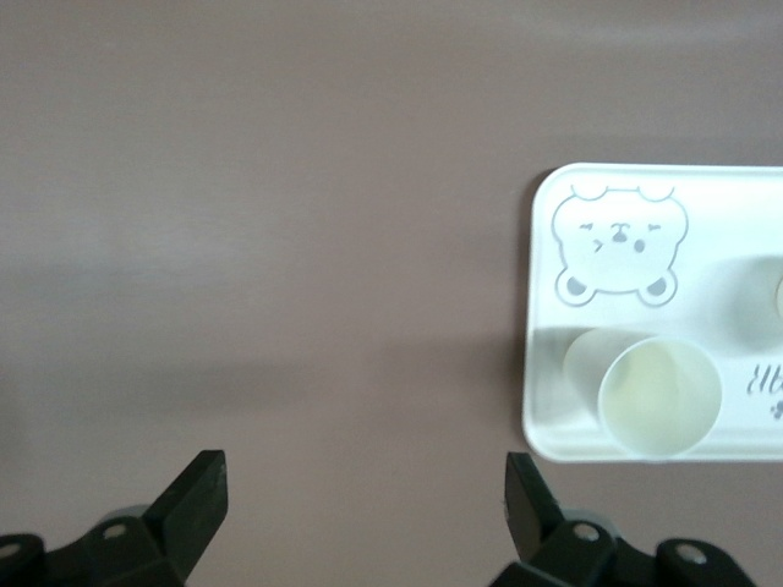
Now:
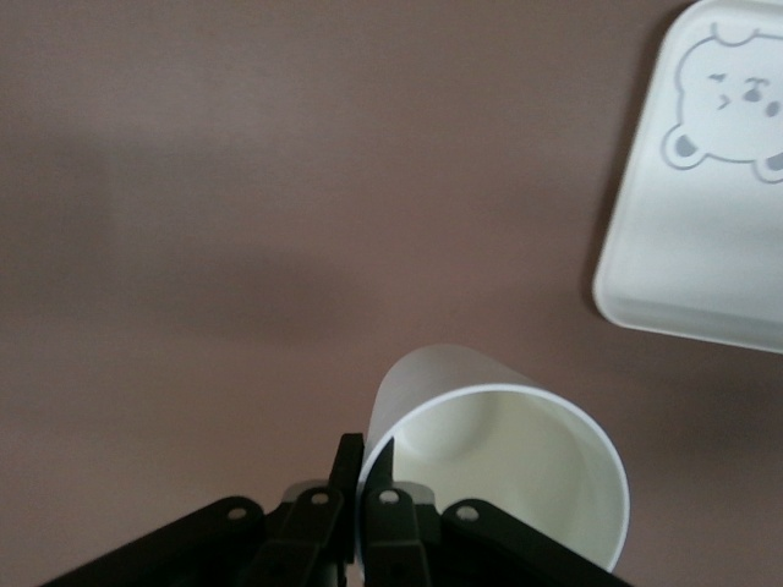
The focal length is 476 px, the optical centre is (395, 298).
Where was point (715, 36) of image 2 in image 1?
[575, 194]
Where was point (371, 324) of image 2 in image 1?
[314, 496]
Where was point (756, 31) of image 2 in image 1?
[607, 187]
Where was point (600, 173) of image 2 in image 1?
[506, 319]
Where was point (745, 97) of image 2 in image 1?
[614, 239]
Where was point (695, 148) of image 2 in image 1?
[584, 287]
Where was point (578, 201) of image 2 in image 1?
[491, 347]
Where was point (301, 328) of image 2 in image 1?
[242, 512]
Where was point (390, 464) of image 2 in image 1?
on the gripper
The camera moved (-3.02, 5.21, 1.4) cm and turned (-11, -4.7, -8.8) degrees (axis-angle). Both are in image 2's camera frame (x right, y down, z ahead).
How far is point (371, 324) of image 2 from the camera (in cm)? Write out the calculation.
Same point in image 1: (314, 496)
Lens distortion: small
Corrected for the turn = (314, 496) rotated by (11, 4.7, 8.8) degrees = (336, 384)
Shift in y = 384 - 324 = 60 px
Pixels from centre = 384 - 298 = 86 px
Depth = (focal length × move down - pixels from centre × move ahead) / shift = (476 × 5.21 - 86 × 1.4) / 60 = (2479.96 - 120.4) / 60 = 2359.56 / 60 = 39.3 cm
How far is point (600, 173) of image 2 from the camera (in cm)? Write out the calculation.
Same point in image 1: (506, 319)
Lens distortion: small
Corrected for the turn = (506, 319) rotated by (11, 4.7, 8.8) degrees = (551, 247)
Shift in y = 247 - 173 = 74 px
Pixels from centre = 247 - 298 = -51 px
Depth = (focal length × move down - pixels from centre × move ahead) / shift = (476 × 5.21 - (-51) × 1.4) / 74 = (2479.96 - (-71.4)) / 74 = 2551.36 / 74 = 34.5 cm
